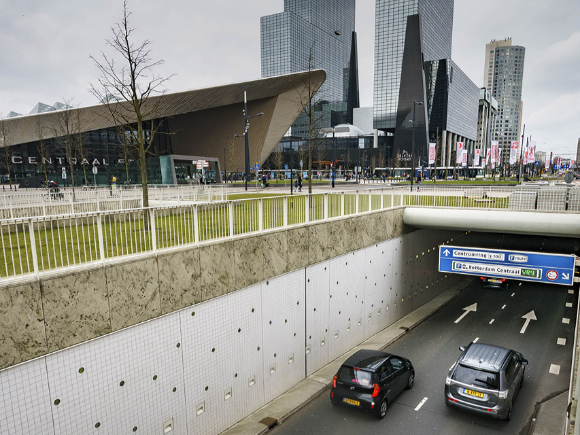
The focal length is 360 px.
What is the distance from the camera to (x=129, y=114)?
161 ft

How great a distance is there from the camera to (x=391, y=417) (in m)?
11.1

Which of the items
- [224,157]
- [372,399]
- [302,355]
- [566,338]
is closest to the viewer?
[372,399]

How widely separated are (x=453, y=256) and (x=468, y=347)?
5.04 m

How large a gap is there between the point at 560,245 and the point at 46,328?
33.2 meters

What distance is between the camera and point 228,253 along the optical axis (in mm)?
9772

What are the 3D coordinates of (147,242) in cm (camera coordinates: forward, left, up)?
(828, 330, -59)

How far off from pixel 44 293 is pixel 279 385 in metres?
8.23

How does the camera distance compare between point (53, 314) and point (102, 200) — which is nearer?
point (53, 314)

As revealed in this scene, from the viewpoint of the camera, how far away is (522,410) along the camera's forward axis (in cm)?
1115

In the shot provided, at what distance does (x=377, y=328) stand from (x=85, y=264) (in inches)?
554

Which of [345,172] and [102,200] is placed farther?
[345,172]

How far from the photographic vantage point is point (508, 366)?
1117 cm

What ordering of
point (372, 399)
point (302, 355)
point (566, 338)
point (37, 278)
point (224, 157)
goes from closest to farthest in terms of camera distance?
point (37, 278) → point (372, 399) → point (302, 355) → point (566, 338) → point (224, 157)

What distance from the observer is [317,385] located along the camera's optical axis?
12.8 meters

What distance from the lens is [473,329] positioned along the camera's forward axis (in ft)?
58.0

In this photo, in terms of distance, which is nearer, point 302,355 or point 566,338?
point 302,355

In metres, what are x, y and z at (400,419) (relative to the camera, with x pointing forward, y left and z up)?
(10.98, -3.41, -6.25)

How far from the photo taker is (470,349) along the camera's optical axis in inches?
479

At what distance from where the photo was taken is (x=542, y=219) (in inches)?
629

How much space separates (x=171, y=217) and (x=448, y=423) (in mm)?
10147

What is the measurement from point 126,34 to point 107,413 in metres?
12.0

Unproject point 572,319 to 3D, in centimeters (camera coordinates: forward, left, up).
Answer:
(1868, -1493, -541)
